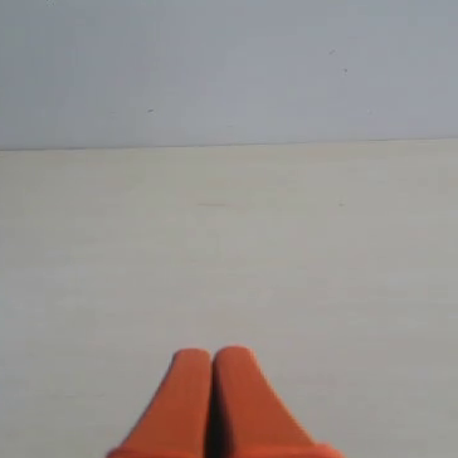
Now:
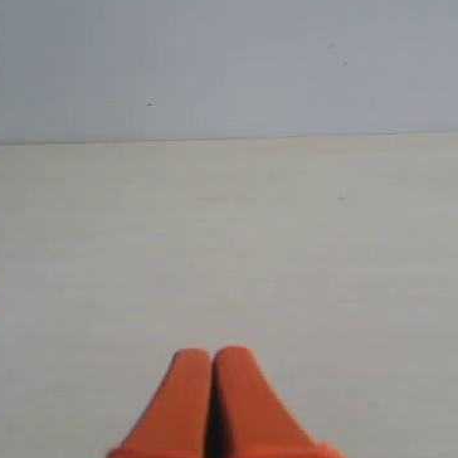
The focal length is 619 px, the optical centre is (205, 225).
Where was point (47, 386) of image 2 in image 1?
[47, 392]
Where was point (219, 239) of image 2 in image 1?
[219, 245]
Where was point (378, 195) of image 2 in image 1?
[377, 200]
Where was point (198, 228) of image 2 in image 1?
[198, 233]
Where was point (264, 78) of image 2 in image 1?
[264, 84]
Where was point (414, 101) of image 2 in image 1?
[413, 106]
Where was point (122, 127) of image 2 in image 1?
[122, 133]
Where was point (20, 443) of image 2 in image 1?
[21, 449]
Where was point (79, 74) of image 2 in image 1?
[79, 81]
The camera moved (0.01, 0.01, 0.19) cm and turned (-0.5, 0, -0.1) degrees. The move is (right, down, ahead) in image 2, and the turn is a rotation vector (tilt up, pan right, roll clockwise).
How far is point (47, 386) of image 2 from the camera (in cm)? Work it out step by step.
Match in image 1: (47, 392)
Lens distortion: small
Corrected for the turn = (47, 392) rotated by (0.5, 0, 0.1) degrees = (47, 386)
Shift in x = 47 - 47 = 0 px, too small to triangulate
Estimated depth ≈ 38.5 cm
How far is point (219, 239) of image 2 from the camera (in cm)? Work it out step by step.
Match in image 1: (219, 245)
Lens distortion: small
Corrected for the turn = (219, 245) rotated by (0.5, 0, 0.1) degrees = (219, 240)
Shift in y = 240 - 239 = 1 px, too small to triangulate
Estimated depth ≈ 51.7 cm
